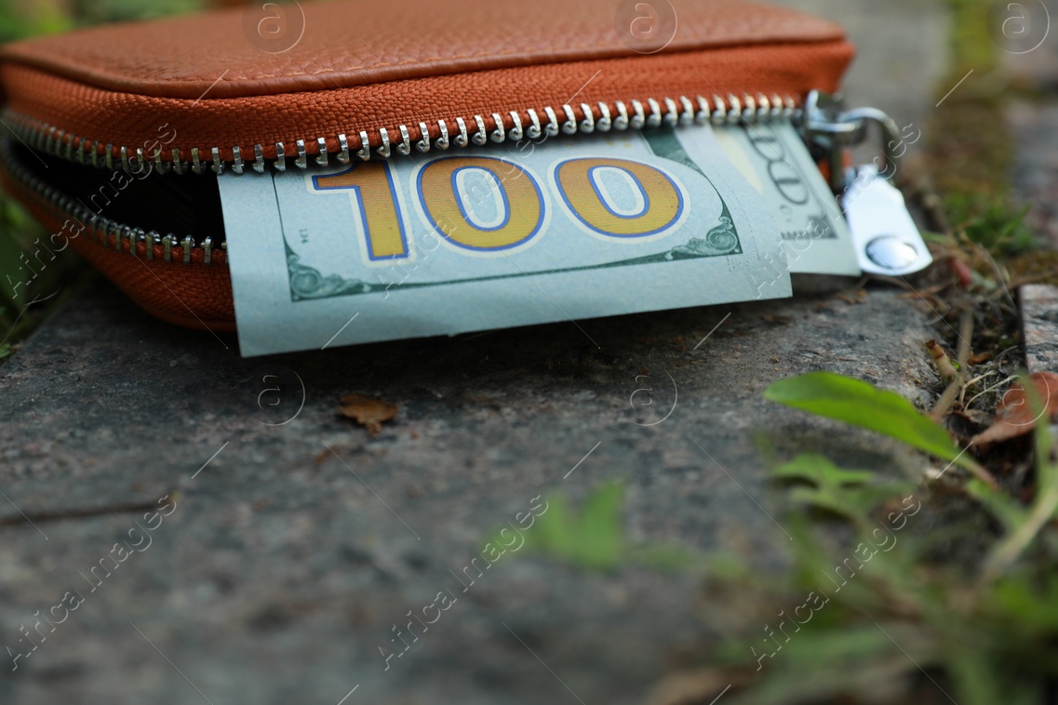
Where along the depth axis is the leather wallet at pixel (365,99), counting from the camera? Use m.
0.19
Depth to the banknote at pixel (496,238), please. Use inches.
7
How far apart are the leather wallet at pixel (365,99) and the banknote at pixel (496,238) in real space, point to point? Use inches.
1
